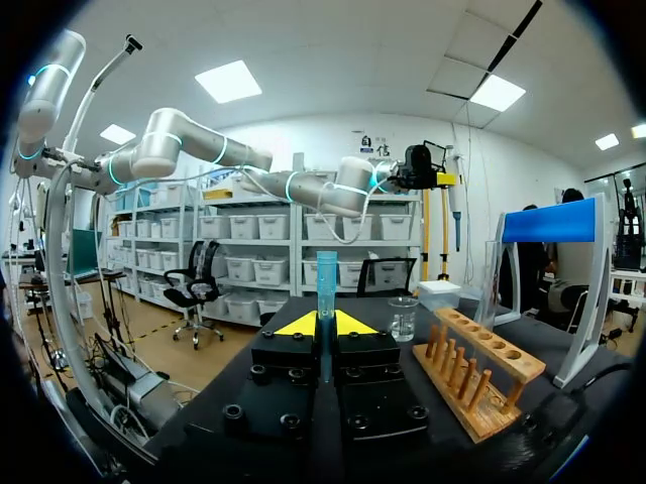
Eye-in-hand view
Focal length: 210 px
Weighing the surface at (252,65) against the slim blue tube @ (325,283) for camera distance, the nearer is the slim blue tube @ (325,283).
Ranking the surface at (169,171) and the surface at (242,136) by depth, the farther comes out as the surface at (242,136).
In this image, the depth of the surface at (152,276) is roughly 2.36 m.
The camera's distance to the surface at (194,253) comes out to 1.87 m.
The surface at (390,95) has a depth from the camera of 2.01 m.
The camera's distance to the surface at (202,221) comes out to 1.99 m.
